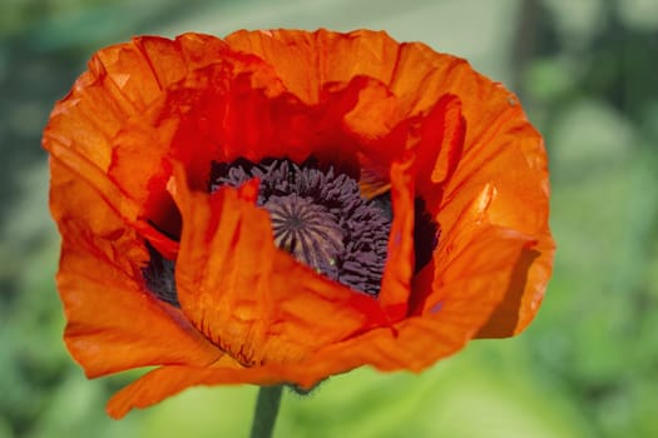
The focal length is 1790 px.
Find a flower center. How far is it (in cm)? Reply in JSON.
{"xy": [312, 224], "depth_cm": 45.2}
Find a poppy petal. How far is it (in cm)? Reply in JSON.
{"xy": [489, 162], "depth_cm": 44.7}
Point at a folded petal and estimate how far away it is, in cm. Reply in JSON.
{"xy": [112, 289], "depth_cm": 41.8}
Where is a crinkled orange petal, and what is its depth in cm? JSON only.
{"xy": [386, 344], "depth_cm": 39.8}
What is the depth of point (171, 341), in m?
0.422
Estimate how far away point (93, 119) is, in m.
0.444
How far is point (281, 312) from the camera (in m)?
0.407
